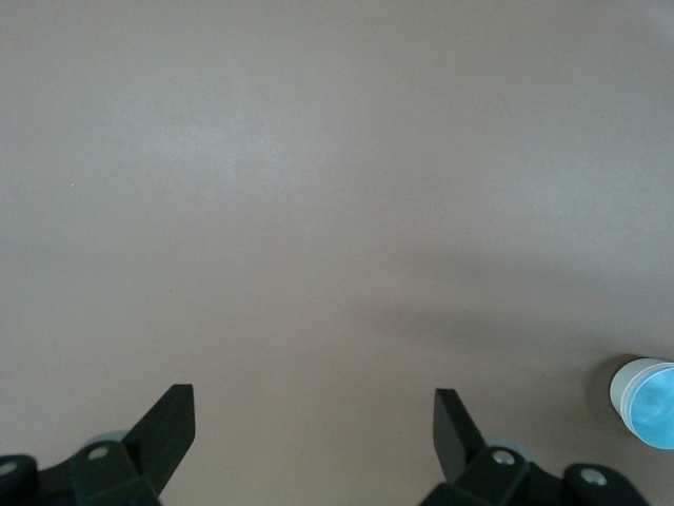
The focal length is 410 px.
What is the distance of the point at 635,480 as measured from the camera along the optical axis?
2.040 ft

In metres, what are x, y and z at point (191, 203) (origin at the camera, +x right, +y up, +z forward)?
(-0.213, 0.077, 0.582)

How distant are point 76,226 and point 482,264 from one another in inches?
23.33

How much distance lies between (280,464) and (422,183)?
0.481 meters

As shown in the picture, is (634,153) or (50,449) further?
(50,449)

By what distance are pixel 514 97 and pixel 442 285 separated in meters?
0.274

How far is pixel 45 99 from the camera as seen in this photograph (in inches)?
22.23

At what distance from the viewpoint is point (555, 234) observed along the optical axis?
1.890 ft

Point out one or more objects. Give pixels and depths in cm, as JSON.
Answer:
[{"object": "blue bowl", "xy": [648, 402], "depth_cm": 54.4}]

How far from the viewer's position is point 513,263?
583 millimetres

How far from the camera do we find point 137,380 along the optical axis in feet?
2.049

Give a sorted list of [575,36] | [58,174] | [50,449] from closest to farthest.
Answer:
[575,36] → [58,174] → [50,449]

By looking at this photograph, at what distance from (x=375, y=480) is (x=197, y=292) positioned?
0.401 meters

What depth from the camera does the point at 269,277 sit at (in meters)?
0.596

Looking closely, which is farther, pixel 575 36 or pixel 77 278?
pixel 77 278

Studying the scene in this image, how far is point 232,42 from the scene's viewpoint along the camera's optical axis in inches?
21.55

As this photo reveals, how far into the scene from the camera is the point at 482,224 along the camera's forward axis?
1.891ft

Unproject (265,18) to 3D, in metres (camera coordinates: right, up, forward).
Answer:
(-0.099, 0.320, 0.542)
